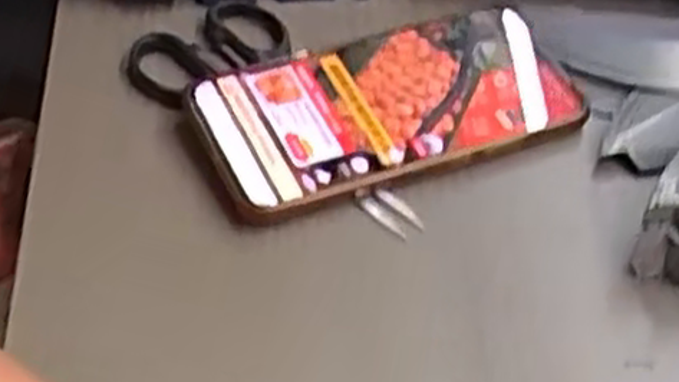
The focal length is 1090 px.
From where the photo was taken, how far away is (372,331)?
1.501 feet

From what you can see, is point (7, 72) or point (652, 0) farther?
point (7, 72)

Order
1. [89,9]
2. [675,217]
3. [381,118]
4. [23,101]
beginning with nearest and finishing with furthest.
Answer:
1. [675,217]
2. [381,118]
3. [89,9]
4. [23,101]

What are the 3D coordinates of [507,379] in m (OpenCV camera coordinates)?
(0.071, 0.080, 0.460)

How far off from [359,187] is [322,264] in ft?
0.116

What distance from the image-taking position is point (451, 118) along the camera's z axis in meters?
0.460

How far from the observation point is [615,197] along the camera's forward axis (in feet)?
1.506

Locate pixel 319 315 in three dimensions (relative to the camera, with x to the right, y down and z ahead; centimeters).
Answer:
(-0.8, 5.2, 45.4)

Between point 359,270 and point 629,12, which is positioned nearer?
point 359,270

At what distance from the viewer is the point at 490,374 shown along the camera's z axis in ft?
1.504

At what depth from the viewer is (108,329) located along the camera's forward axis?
46.2 centimetres

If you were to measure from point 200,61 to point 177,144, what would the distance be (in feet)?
0.151

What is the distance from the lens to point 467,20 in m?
0.505

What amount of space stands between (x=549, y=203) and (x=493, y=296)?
45 millimetres

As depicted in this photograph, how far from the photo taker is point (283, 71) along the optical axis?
461 millimetres

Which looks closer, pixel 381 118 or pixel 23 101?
pixel 381 118

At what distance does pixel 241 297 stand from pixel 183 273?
1.05 inches

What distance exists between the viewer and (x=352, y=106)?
456 millimetres

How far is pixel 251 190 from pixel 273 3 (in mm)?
133

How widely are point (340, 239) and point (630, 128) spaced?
0.137m

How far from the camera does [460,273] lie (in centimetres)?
44.2

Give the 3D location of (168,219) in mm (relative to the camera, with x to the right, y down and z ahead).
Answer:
(-68, 11, 435)

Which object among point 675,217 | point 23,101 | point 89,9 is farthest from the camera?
point 23,101
